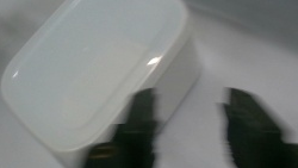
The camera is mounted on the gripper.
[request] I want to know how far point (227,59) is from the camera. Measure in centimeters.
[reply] That's 20.6 cm.
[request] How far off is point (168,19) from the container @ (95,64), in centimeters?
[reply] Just about 5.4 cm.
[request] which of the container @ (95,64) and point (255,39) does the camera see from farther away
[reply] My answer is point (255,39).
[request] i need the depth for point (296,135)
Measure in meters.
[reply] That's 0.161 m.
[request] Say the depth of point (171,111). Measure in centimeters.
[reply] Point (171,111) sits about 19.9 cm away.
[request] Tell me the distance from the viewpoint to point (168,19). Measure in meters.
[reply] Roughly 0.162 m from the viewpoint.
